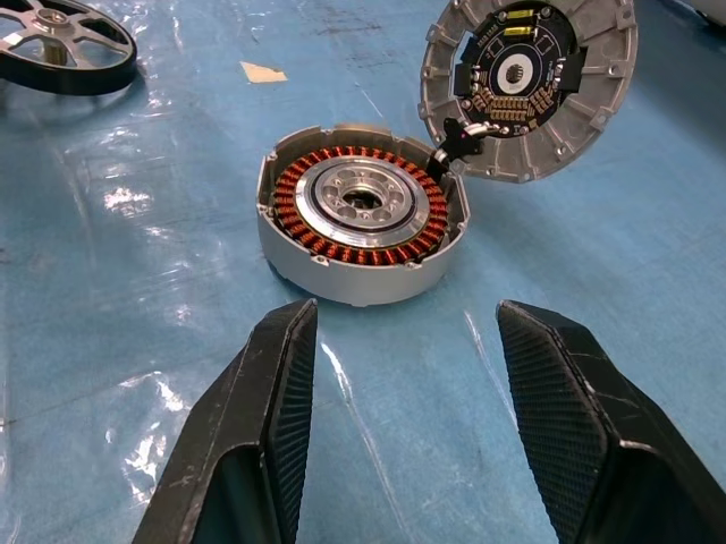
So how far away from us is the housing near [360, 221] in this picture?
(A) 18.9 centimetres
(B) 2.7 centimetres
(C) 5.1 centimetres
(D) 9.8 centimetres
A
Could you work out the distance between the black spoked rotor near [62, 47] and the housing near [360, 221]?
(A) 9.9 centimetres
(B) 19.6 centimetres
B
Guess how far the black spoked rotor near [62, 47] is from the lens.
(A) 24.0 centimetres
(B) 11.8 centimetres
A
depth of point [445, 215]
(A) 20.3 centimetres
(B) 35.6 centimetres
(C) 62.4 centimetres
A
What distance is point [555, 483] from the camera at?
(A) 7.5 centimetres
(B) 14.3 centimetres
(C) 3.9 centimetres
A
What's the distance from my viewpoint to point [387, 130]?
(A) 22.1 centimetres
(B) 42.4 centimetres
A
